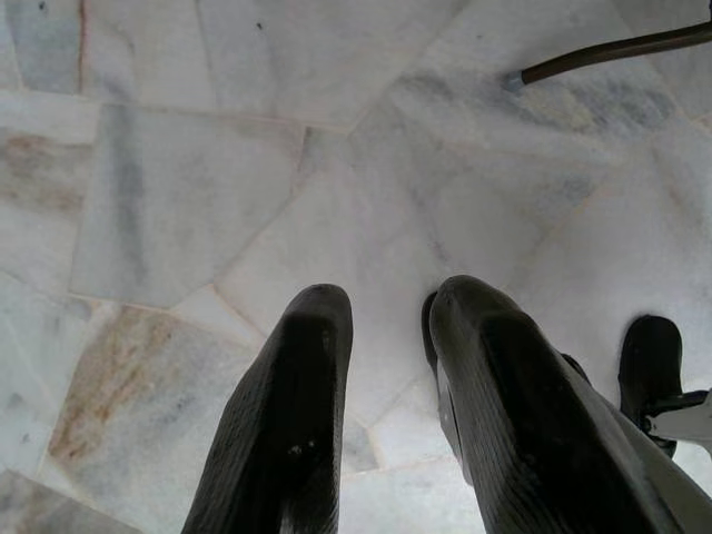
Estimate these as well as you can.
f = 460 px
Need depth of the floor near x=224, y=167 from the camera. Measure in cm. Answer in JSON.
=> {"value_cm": 70.8}
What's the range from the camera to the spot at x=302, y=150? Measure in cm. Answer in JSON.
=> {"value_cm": 69.3}
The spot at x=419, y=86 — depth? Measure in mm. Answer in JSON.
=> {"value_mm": 678}
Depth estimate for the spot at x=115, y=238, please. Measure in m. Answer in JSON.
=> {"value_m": 0.726}
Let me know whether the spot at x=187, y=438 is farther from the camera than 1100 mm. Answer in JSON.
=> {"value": false}
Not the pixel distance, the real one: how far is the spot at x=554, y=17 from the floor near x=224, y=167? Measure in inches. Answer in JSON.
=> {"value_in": 21.5}
